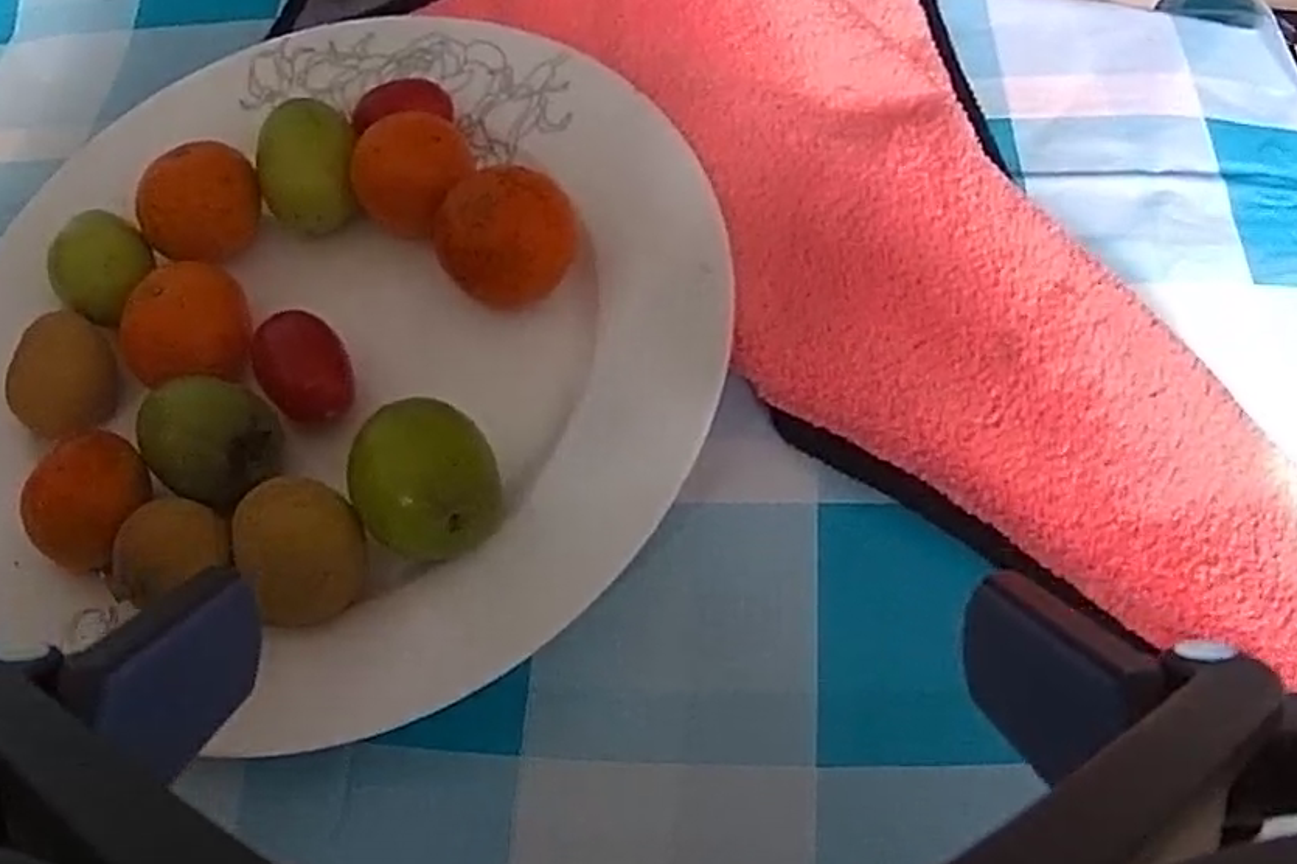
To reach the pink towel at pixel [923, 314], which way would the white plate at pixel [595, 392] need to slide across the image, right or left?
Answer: Right
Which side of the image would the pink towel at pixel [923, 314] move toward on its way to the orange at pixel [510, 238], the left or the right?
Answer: Left
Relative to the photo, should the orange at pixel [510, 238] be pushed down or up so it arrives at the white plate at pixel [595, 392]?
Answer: Down
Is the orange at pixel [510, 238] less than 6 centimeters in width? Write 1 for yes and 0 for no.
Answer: 1
